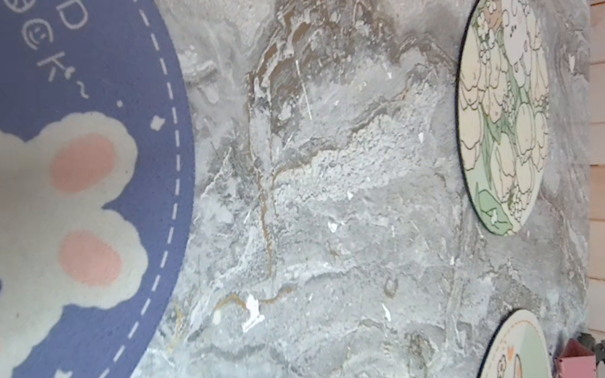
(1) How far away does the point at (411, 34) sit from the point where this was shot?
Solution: 27.2 cm
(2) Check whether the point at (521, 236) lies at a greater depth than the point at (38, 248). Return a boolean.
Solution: true
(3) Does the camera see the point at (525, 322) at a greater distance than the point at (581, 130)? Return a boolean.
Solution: false
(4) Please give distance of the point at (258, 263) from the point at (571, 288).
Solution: 45.3 cm
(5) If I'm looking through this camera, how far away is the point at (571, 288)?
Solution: 53.0 cm
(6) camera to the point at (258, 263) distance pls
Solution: 18.8 cm
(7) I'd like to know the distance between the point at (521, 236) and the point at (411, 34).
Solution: 21.8 cm
